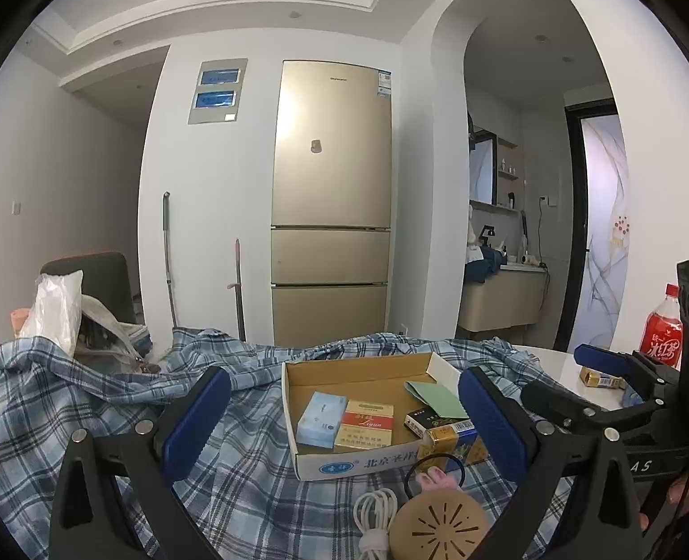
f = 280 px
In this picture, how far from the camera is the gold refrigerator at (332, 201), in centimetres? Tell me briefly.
The distance between the lens and the gold refrigerator at (332, 201) is 113.4 cm.
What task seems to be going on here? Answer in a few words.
Sorting small items into a box
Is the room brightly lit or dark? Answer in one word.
Bright
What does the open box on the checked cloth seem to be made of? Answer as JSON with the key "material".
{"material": "cardboard"}
